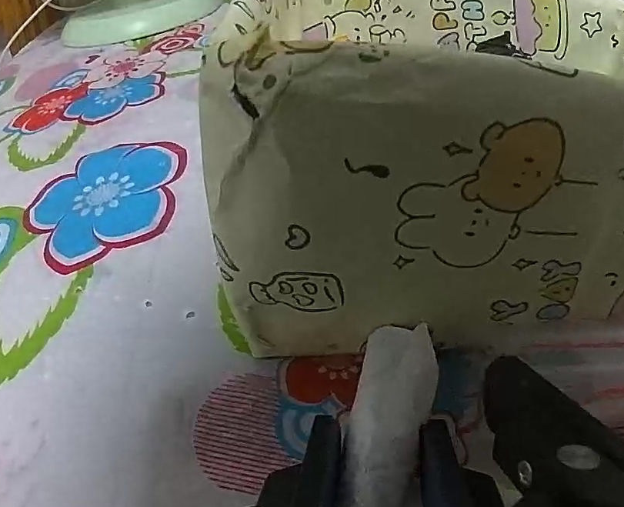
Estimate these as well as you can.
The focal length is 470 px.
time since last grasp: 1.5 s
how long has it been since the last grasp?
it's been 1.5 s since the last grasp.
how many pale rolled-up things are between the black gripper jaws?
there's one pale rolled-up thing between the jaws.
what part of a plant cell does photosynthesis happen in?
the chloroplast
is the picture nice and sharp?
not really, it's a bit soft and grainy.
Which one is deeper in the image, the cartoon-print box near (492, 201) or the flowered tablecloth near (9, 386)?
the flowered tablecloth
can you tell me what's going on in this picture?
a black gripper is around a pale rolled-up object in front of a cream box-like thing with cartoon doodles, on a table cover printed with bright flowers.
